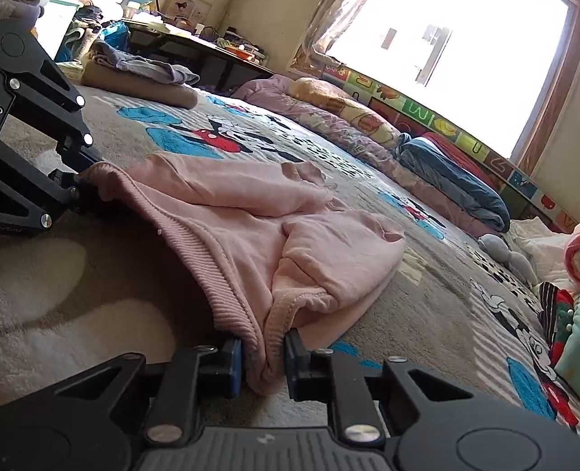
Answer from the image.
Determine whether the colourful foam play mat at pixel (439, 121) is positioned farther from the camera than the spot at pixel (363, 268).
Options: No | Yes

Yes

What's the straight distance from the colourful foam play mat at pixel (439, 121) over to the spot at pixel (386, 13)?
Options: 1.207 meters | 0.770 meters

0.770 meters

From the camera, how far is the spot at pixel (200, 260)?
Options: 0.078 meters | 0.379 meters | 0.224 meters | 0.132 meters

0.132 meters

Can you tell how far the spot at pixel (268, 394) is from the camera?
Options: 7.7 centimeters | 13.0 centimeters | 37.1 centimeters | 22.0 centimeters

13.0 centimeters

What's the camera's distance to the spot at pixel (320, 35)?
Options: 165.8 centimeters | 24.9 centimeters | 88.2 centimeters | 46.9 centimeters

165.8 centimeters

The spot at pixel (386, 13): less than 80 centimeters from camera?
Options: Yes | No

No

